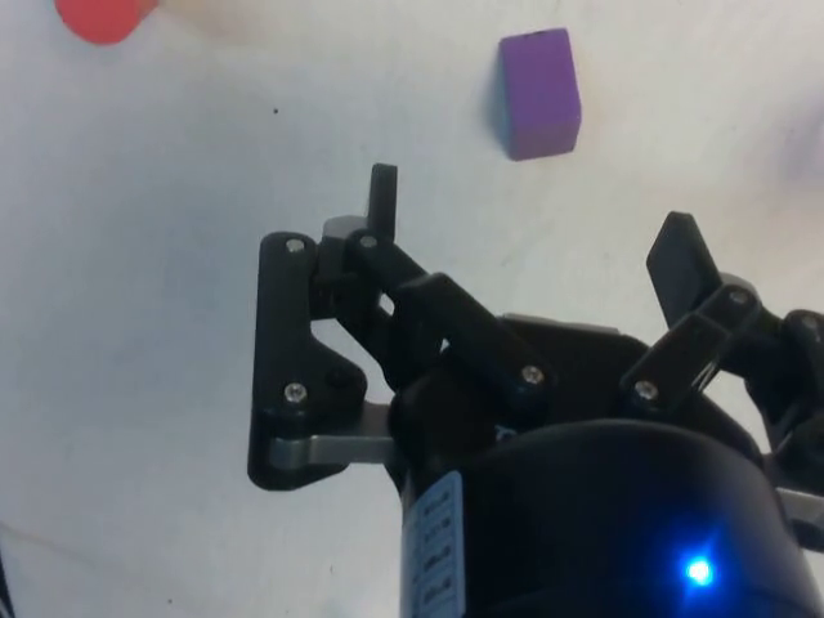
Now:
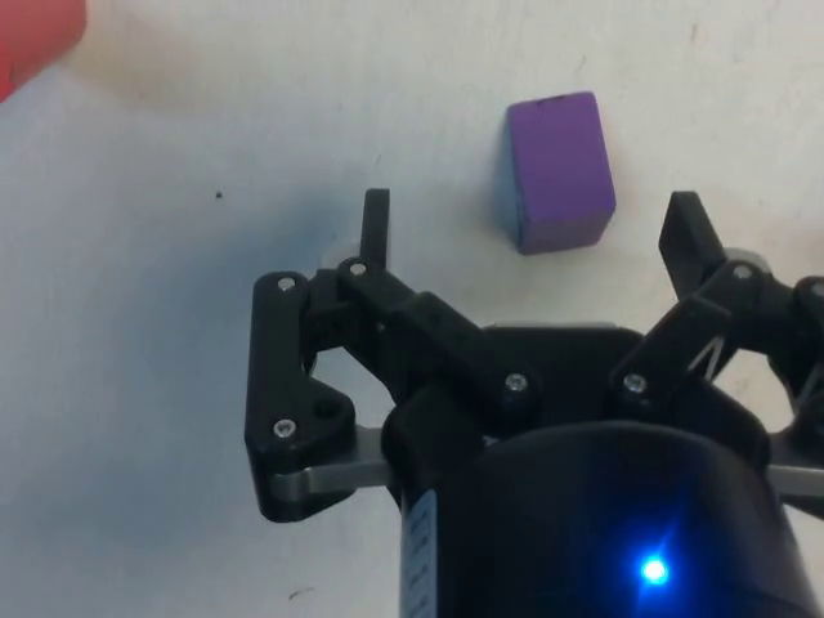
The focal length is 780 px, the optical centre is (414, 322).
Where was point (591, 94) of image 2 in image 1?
[565, 30]
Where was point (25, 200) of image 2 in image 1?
[128, 114]
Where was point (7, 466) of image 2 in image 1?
[105, 334]
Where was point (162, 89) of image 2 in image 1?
[235, 26]
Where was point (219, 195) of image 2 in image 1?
[276, 110]
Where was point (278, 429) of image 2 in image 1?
moved
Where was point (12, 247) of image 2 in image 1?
[116, 153]
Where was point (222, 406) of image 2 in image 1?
hidden
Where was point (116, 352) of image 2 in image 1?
[194, 239]
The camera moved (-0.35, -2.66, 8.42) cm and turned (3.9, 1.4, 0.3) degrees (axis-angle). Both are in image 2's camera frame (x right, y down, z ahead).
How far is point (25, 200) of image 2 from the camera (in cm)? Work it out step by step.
In image 1: (128, 114)
Lens distortion: small
Without the rotation = (128, 114) rotated by (-3.9, -1.4, -0.3) degrees = (110, 170)
Parallax in x = 110 - 25 = 85 px
Pixels from centre = 110 - 414 = -304 px
Depth = (focal length * move right - pixels from centre * move ahead) / parallax = (780 * (-0.35) - (-304) * 8.42) / 85 = (-273 - (-2559.68)) / 85 = 2286.68 / 85 = 26.9 cm
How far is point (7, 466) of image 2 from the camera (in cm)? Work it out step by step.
In image 1: (105, 334)
Lens distortion: small
Without the rotation = (105, 334) rotated by (-3.9, -1.4, -0.3) degrees = (82, 389)
Parallax in y = 389 - 466 = -77 px
Pixels from centre = 389 - 322 = 67 px
Depth = (focal length * move down - pixels from centre * move ahead) / parallax = (780 * (-2.66) - 67 * 8.42) / (-77) = (-2074.8 - 564.14) / (-77) = -2638.94 / (-77) = 34.3 cm
